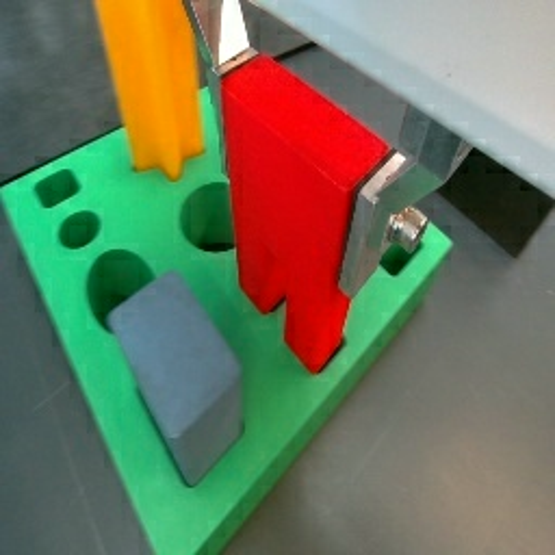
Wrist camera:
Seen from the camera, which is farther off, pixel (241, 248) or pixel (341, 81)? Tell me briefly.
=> Ranking pixel (241, 248) and pixel (341, 81) by depth, the farther comes out as pixel (341, 81).
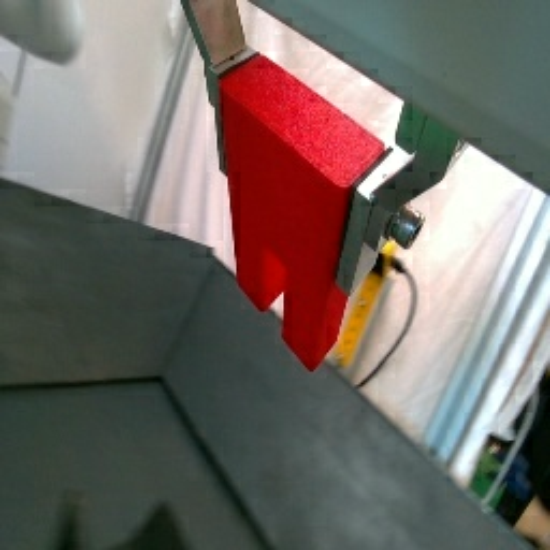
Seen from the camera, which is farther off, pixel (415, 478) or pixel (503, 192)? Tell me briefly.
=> Ranking pixel (415, 478) and pixel (503, 192) by depth, the farther comes out as pixel (503, 192).
